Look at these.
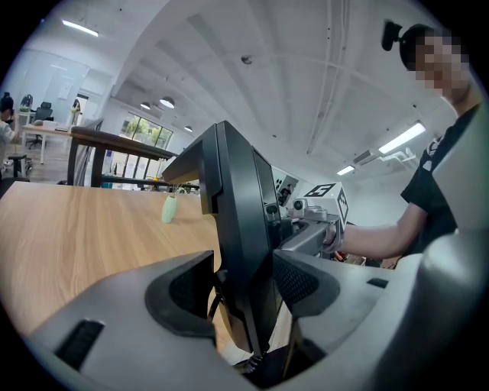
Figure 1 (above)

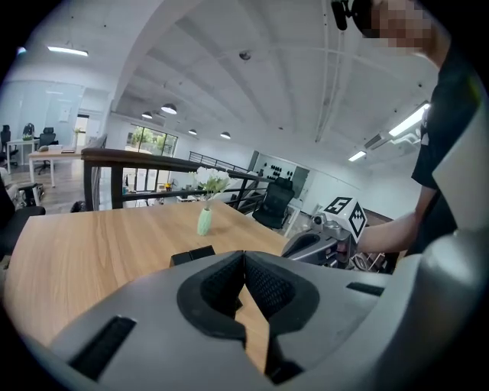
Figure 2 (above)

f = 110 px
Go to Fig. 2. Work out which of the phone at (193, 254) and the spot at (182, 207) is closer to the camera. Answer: From the camera's viewpoint, the closer of the phone at (193, 254) and the spot at (182, 207) is the phone at (193, 254).
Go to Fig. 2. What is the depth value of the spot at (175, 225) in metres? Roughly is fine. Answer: The picture puts the spot at (175, 225) at a depth of 0.48 m.
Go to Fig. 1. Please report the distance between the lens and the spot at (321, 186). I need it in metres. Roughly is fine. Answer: The picture puts the spot at (321, 186) at a depth of 0.21 m.
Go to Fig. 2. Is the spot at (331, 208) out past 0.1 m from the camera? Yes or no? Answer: Yes
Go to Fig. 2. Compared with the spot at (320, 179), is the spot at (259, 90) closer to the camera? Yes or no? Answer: Yes
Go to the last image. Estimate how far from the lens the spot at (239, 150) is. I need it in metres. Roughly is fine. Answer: Seen from the camera, the spot at (239, 150) lies at a depth of 5.84 m.
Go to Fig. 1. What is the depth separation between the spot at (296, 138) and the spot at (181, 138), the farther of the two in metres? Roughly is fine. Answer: Relative to the spot at (296, 138), the spot at (181, 138) is further back by 2.05 m.
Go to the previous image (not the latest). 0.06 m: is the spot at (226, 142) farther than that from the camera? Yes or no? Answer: Yes
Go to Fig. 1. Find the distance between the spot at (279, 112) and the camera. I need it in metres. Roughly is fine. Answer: The spot at (279, 112) has a depth from the camera of 3.26 m.
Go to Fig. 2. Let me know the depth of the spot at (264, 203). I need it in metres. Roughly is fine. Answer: The distance between the lens and the spot at (264, 203) is 2.18 m.
